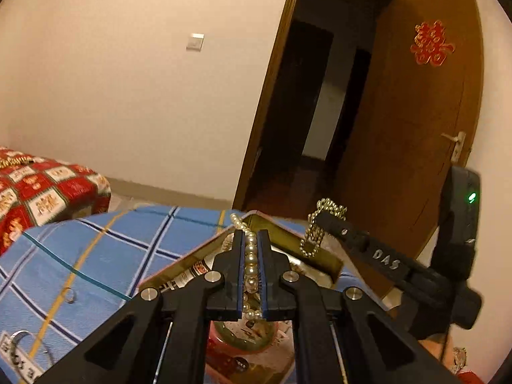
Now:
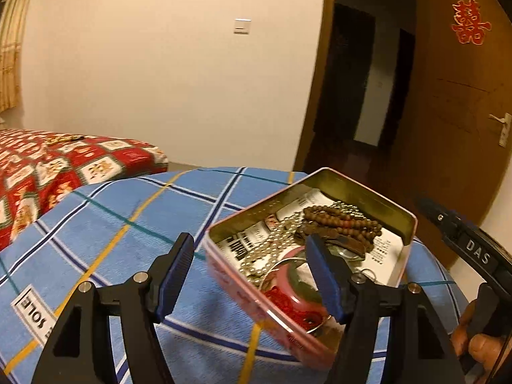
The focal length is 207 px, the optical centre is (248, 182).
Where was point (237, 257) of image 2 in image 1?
hidden
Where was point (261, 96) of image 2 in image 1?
[207, 115]
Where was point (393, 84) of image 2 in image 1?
[345, 99]
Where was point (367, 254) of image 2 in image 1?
hidden
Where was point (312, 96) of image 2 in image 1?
[258, 115]
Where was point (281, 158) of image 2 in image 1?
[226, 177]
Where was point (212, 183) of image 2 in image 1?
[146, 227]
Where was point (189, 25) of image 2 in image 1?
[144, 38]
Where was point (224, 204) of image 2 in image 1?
[156, 250]
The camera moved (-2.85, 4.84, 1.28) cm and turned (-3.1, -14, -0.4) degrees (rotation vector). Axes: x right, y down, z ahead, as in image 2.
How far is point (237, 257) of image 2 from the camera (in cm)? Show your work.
In image 1: hidden, so can't triangulate
Depth: about 18.8 cm
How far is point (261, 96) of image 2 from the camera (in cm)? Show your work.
In image 1: (207, 115)
Lens distortion: too large to triangulate
Depth: about 114.1 cm
